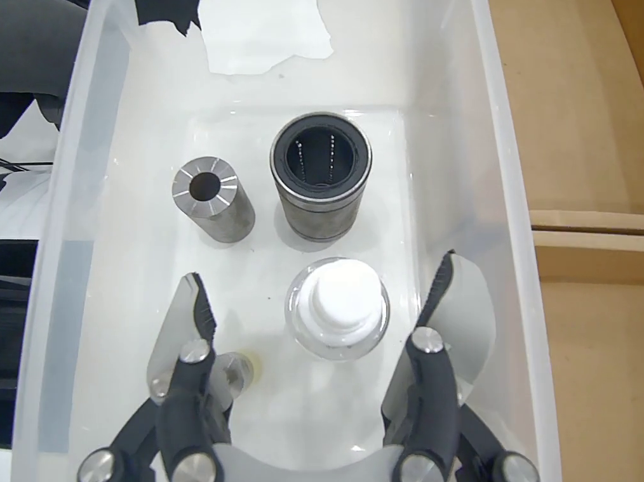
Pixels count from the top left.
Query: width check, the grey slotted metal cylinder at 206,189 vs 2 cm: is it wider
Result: yes
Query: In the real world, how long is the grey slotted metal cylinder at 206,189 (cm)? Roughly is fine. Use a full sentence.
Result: Measured end to end, the grey slotted metal cylinder at 206,189 is approximately 6 cm.
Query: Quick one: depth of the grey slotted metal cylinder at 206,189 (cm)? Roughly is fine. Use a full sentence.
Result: The grey slotted metal cylinder at 206,189 is at a depth of 18 cm.
